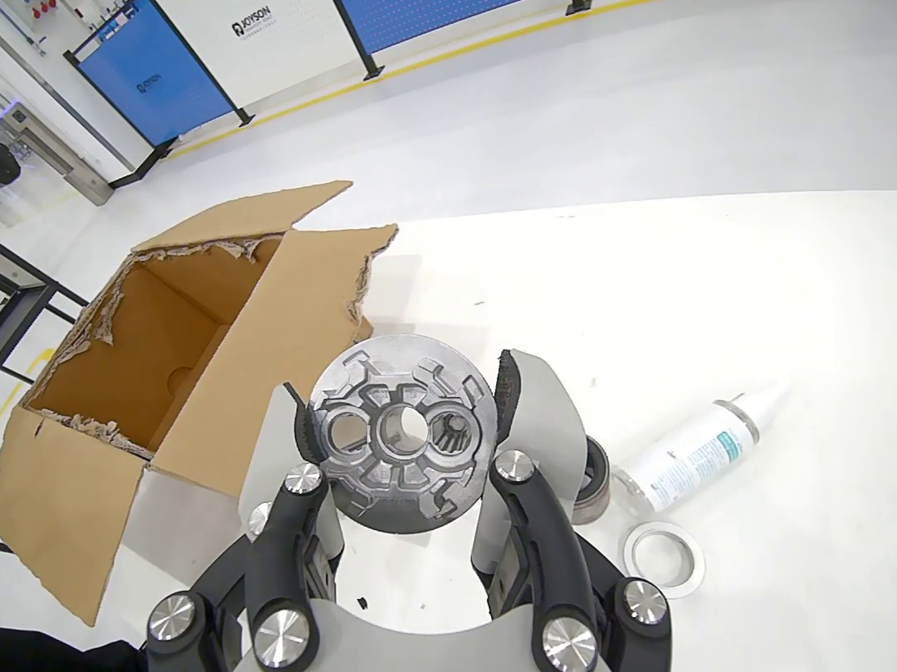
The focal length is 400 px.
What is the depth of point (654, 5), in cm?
185.8
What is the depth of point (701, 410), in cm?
28.0
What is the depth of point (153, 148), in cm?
380.5
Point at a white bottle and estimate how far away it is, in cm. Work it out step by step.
Location: (690, 457)
Edge pixels: (688, 420), (722, 471)
Size in the image = sqrt((722 - 688)^2 + (471 - 420)^2) = 61 px
Physical size: about 4.0 cm
Depth = focal length * physical size / size in the image = 400 * 4.0 / 61 = 26.2 cm
